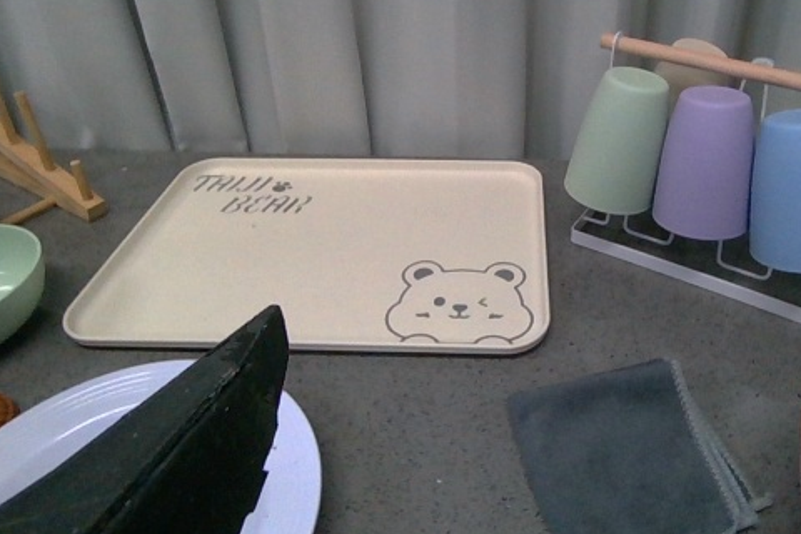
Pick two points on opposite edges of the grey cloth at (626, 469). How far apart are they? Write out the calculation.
Physical size ≈ 12.1 cm
Endpoints: (533, 492), (721, 446)
Apparent size = √((721 − 533)² + (492 − 446)²) = 194 px
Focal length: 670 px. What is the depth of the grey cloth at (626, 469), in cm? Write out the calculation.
Depth = focal length × physical size / apparent size = 670 × 12.1 / 194 = 41.8 cm
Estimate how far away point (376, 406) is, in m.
0.450
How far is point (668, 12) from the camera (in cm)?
69.7
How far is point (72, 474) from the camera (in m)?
0.065
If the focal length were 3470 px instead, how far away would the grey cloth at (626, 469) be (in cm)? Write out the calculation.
Depth = focal length × physical size / apparent size = 3470 × 12.1 / 194 = 216.4 cm
